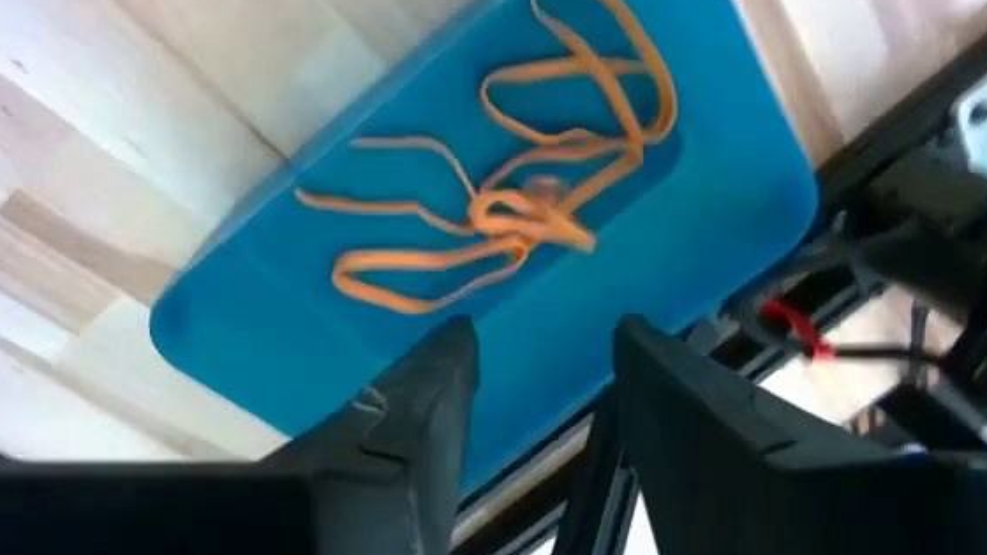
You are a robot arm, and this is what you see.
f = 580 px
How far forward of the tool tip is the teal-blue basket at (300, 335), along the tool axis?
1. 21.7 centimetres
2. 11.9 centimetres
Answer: 2
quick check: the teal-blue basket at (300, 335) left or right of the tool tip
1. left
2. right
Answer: 1
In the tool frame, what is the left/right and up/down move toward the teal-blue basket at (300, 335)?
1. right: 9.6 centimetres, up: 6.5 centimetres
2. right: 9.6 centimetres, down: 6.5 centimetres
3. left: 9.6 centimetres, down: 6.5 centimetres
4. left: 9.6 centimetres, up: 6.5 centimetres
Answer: 3
